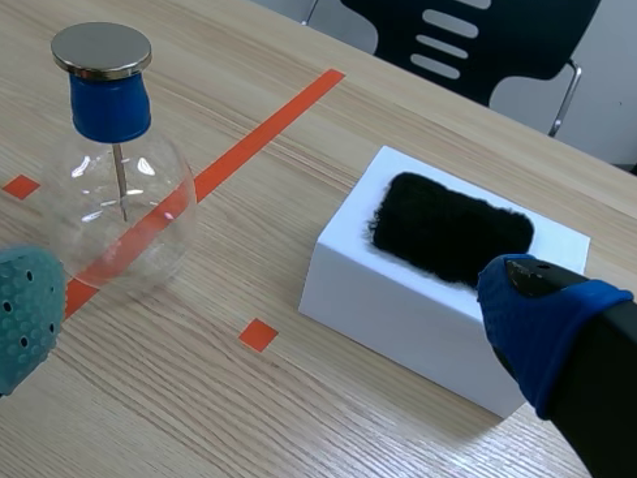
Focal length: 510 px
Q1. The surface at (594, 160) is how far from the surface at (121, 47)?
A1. Approx. 48.3 cm

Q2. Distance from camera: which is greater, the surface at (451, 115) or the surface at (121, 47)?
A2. The surface at (451, 115)

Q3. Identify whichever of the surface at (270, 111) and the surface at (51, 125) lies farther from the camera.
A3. The surface at (270, 111)

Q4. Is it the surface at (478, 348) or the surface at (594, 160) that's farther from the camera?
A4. The surface at (594, 160)

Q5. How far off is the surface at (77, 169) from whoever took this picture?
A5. Approx. 28.0 cm

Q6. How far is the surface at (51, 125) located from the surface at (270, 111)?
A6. Approx. 19.3 cm

